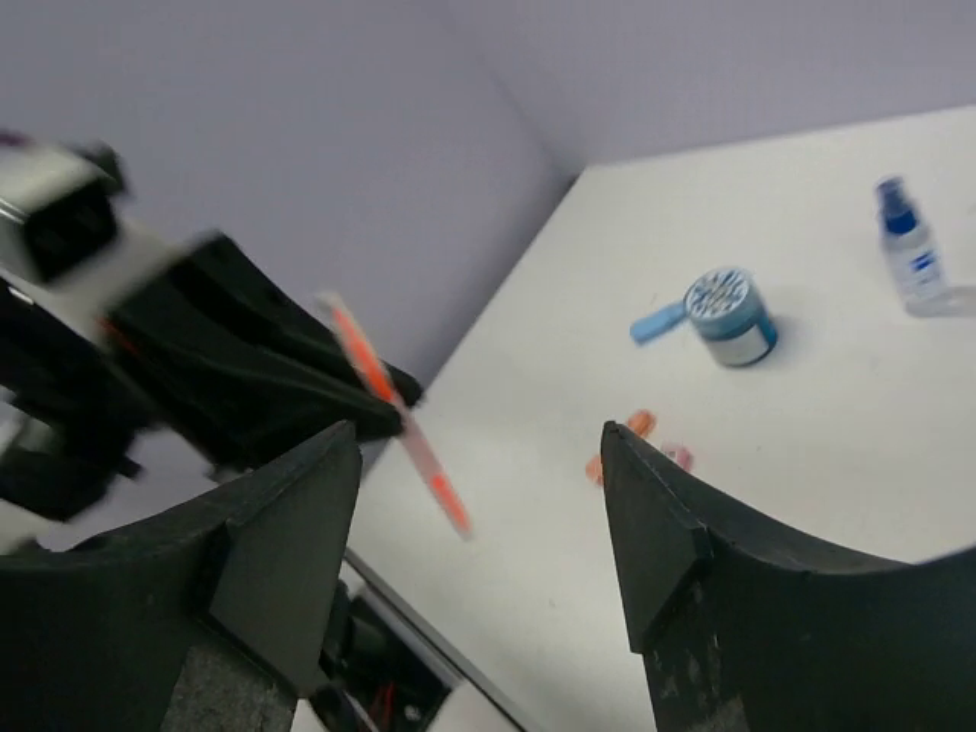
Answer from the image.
measured fingertip distance to the orange pen near x=360, y=354 (meters): 0.10
measured fingertip distance to the blue-capped bottle (meters): 0.43
